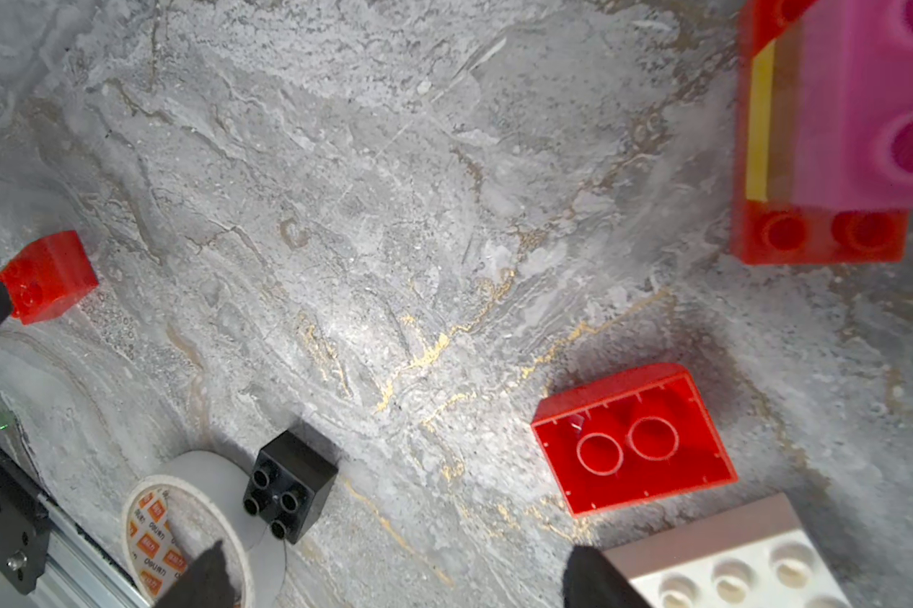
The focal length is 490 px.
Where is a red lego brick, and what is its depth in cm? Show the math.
Location: (628, 439)
Endpoints: (552, 469), (709, 416)
Size in pixels = sqrt((709 - 552)^2 + (469 - 416)^2) = 166 px
Actual size ≈ 4.7 cm
Depth = focal length * actual size / size in pixels = 490 * 4.7 / 166 = 13.9 cm
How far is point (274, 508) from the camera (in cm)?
21.4
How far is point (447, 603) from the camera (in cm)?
20.9
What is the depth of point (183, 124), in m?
0.217
